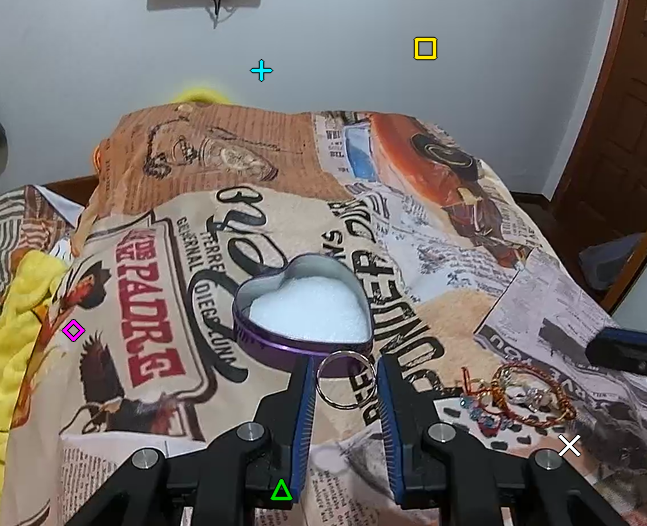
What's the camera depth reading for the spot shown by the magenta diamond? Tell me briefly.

About 219 mm from the camera.

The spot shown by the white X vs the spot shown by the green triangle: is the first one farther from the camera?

yes

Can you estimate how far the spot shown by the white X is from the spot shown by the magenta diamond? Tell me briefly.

Around 361 mm.

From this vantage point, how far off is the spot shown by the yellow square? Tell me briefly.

Maybe 1257 mm.

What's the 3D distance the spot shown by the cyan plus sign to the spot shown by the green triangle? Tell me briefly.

Close to 1384 mm.

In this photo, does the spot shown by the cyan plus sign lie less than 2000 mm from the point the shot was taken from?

yes

